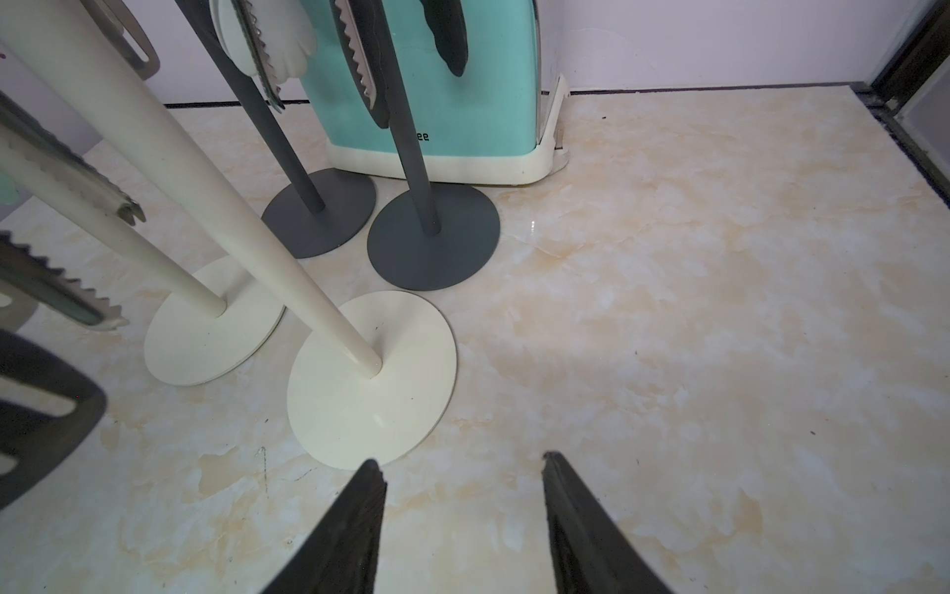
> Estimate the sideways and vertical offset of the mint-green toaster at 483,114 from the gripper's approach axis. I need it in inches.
It's 1 in right and 3 in up.
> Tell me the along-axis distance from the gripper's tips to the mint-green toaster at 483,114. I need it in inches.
The mint-green toaster at 483,114 is 11 in ahead.
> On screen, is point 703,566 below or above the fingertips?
Point 703,566 appears below the fingertips in the frame.
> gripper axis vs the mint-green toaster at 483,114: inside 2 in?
nope
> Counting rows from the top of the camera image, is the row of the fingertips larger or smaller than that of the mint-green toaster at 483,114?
The row number is larger for the fingertips.
